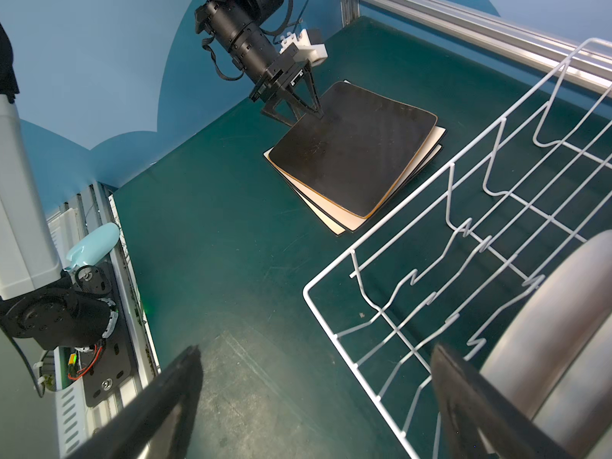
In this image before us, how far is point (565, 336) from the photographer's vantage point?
0.139 m

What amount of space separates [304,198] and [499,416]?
36.1cm

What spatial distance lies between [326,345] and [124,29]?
0.594m

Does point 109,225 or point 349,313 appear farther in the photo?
point 109,225

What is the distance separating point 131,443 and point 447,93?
56.0cm

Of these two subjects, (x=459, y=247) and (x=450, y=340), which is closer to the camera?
(x=450, y=340)

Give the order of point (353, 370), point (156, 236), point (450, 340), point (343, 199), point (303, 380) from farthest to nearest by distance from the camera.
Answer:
1. point (156, 236)
2. point (343, 199)
3. point (303, 380)
4. point (450, 340)
5. point (353, 370)

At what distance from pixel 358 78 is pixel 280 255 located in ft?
1.263

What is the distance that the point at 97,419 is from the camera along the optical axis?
367mm

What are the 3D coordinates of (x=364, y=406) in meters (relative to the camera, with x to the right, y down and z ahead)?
(0.066, 0.184, 0.303)

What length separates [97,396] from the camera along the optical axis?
0.372 m

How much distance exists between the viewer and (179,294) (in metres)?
0.419

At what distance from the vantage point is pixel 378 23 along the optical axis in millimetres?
582

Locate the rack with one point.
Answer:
(353, 253)

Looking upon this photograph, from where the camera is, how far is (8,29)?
370 mm

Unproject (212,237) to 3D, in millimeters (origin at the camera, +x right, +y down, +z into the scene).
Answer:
(-161, 11, 447)

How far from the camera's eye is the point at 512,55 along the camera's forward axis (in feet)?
1.232

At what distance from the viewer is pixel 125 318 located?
16.57 inches
